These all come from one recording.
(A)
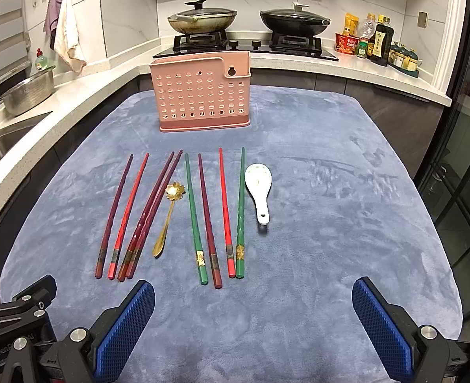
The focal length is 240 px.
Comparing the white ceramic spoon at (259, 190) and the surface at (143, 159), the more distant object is the surface at (143, 159).
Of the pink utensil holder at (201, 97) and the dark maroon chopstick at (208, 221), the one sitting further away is the pink utensil holder.
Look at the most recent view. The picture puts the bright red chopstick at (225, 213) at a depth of 31.0 cm.
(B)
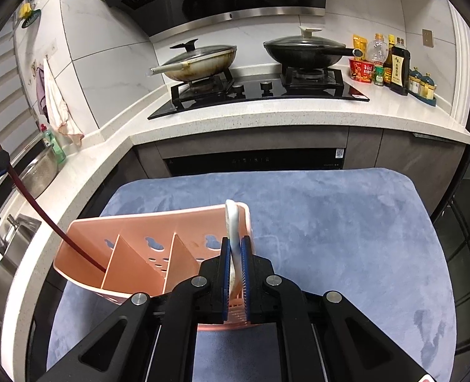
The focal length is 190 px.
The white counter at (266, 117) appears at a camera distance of 46.4 cm.
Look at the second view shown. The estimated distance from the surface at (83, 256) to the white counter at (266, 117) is 47.2 cm.
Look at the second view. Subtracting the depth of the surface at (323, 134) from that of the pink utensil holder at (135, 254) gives -30.8 cm.
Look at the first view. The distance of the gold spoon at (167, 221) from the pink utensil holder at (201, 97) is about 24.9 cm.
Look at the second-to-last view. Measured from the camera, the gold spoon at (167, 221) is 30.9 cm away.
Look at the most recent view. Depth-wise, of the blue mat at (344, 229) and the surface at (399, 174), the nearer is the blue mat at (344, 229).
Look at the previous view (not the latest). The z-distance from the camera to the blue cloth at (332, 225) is 29.2 cm.
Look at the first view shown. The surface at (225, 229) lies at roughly 29.3 cm from the camera.
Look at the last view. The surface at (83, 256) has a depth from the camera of 15.4 cm.
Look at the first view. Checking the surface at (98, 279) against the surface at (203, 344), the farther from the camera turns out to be the surface at (98, 279).
